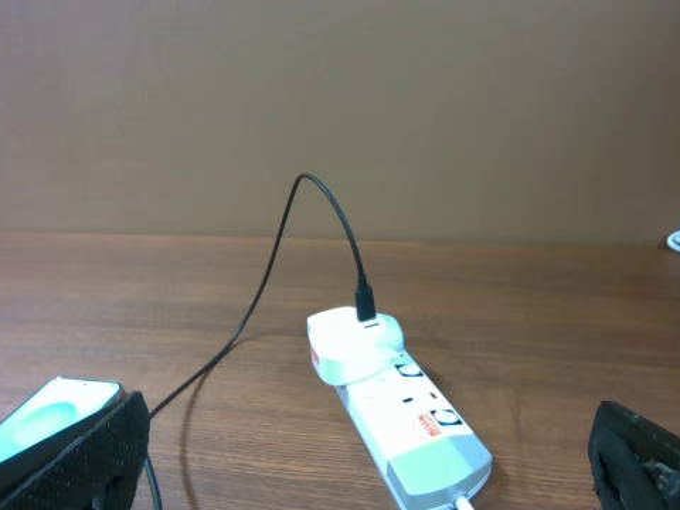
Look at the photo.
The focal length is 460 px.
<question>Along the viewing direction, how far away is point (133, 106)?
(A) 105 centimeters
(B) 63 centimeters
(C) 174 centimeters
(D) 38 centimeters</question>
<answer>(B) 63 centimeters</answer>
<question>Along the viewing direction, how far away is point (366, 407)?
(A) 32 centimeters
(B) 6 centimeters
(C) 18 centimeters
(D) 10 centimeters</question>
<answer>(A) 32 centimeters</answer>
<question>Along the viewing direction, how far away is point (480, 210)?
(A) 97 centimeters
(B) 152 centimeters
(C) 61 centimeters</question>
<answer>(C) 61 centimeters</answer>
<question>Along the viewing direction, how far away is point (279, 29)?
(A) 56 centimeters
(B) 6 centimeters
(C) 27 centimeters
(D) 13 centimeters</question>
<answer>(A) 56 centimeters</answer>
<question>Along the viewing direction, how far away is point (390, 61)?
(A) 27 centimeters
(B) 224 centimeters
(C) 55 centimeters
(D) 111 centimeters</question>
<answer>(C) 55 centimeters</answer>
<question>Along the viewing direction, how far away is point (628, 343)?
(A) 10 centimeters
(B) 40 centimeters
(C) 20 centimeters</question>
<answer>(B) 40 centimeters</answer>
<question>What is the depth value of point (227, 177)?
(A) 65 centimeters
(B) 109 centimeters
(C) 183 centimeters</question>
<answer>(A) 65 centimeters</answer>
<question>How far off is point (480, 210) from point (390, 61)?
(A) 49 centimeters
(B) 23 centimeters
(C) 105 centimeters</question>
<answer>(B) 23 centimeters</answer>
